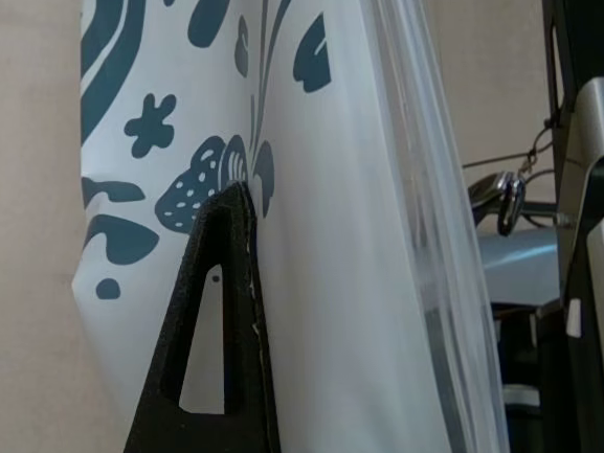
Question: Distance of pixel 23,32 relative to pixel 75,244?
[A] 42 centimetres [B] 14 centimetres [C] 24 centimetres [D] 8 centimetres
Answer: [D]

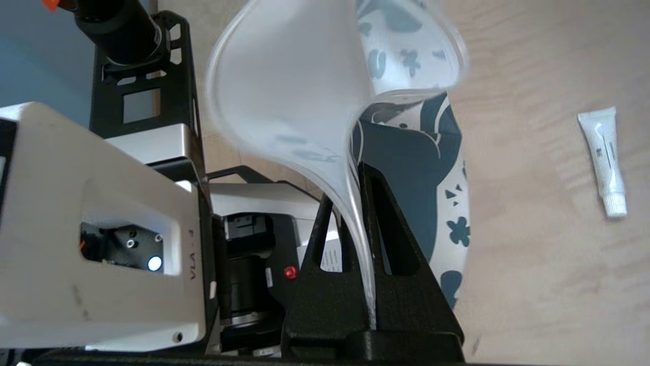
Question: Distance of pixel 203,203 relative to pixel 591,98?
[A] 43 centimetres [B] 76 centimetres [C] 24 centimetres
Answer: [A]

